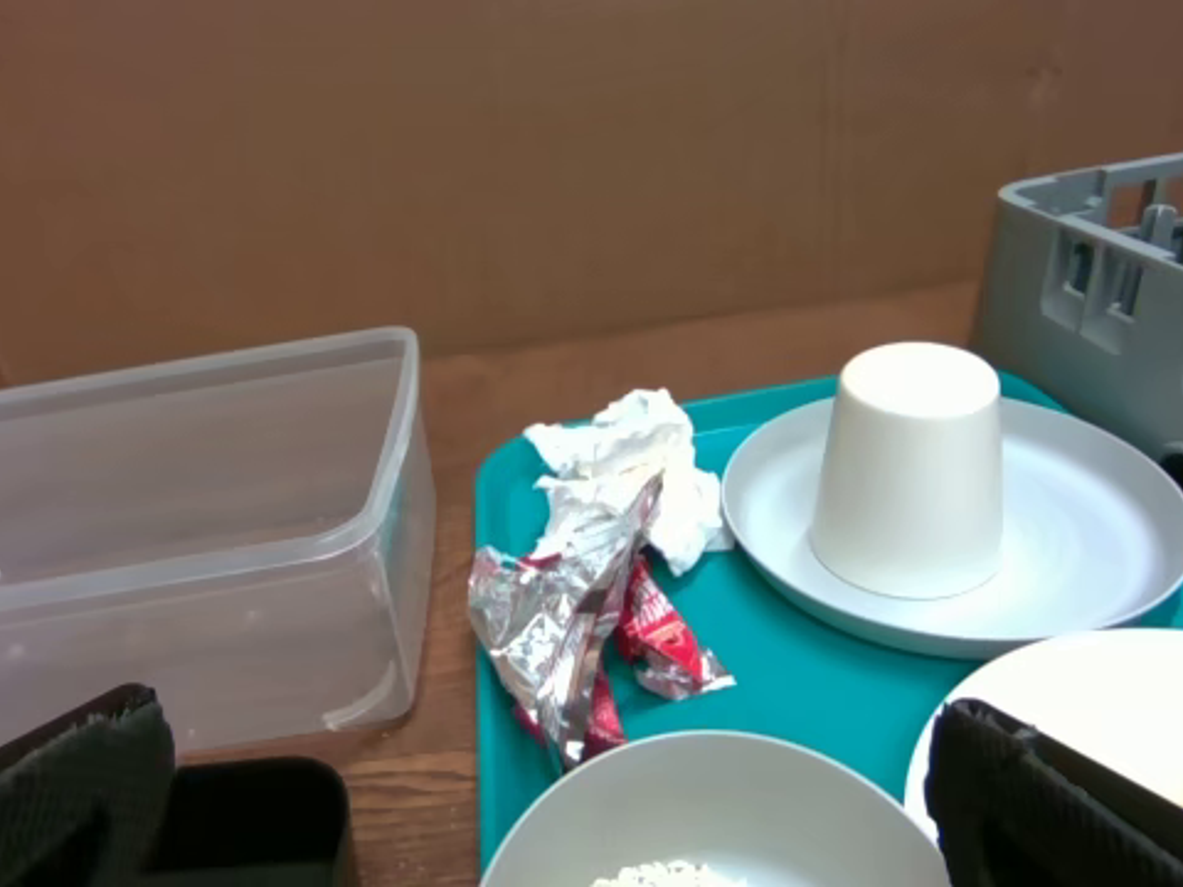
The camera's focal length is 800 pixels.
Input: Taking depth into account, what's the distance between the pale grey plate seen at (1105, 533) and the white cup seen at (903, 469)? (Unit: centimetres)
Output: Approximately 11.7 centimetres.
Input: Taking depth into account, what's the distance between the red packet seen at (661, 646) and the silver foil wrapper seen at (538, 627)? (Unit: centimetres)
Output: Approximately 5.0 centimetres.
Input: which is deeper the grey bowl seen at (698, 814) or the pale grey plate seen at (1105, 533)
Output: That would be the pale grey plate.
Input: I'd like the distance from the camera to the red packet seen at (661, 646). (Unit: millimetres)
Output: About 302 millimetres.
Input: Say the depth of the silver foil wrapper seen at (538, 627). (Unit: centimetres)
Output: Somewhere near 28.7 centimetres.
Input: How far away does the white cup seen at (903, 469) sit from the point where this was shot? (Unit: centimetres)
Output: Looks like 29.7 centimetres.
